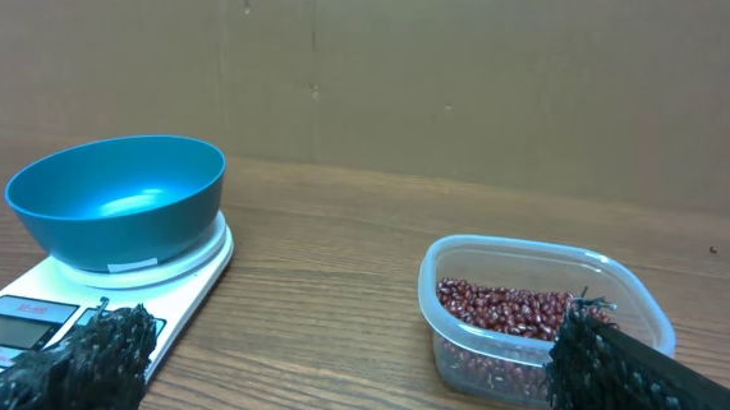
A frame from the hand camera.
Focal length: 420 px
Which way is the white scale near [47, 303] from the fingertips, left or right, and how far, in millimeters?
Relative to the jaws, the side-to-side position of the white scale is 244 millimetres to the left.

How far is it, along the gripper's heading, from the fingertips to the white scale, in millimeters?
The along-axis distance from the fingertips to the white scale works out to 178 millimetres.

